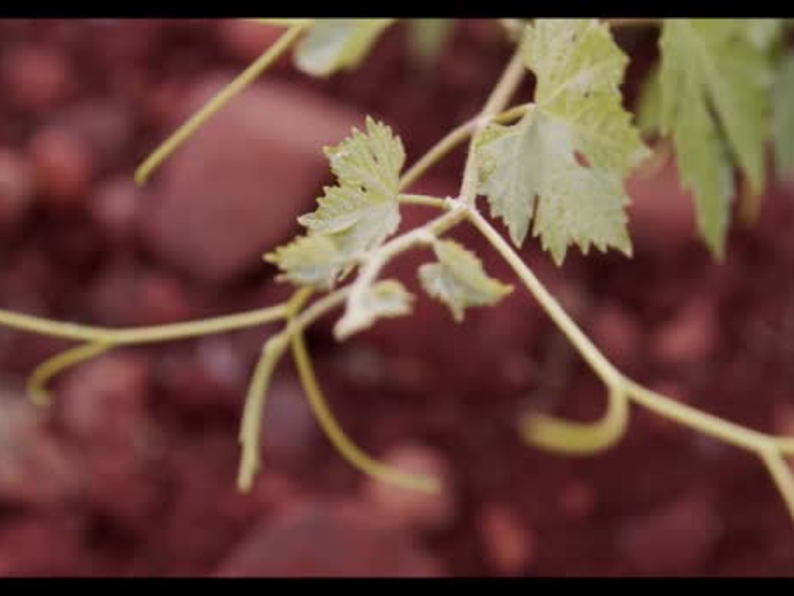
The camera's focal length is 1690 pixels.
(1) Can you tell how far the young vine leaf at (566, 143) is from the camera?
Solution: roughly 356 millimetres
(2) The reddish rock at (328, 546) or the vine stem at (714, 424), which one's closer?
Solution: the vine stem
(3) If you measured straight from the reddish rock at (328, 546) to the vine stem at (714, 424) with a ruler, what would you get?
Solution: roughly 221 millimetres
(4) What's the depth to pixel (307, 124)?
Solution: roughly 687 millimetres
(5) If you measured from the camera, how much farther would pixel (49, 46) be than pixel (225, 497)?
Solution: roughly 109 millimetres
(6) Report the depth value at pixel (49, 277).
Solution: roughly 692 millimetres
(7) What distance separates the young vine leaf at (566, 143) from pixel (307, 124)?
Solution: roughly 344 millimetres
